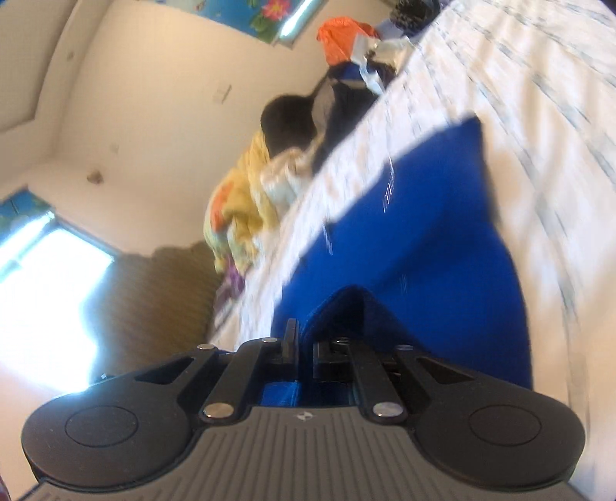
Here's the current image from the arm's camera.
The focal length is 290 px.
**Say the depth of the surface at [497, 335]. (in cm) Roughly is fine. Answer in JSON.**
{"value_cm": 16}

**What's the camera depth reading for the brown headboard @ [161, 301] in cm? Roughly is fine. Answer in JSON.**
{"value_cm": 161}

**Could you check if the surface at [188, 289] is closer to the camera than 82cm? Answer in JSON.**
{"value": false}

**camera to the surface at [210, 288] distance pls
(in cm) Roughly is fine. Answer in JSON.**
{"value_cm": 192}

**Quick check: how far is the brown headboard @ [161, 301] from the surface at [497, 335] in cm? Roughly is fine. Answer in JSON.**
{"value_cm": 179}

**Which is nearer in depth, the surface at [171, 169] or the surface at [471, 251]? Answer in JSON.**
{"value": "surface at [471, 251]"}

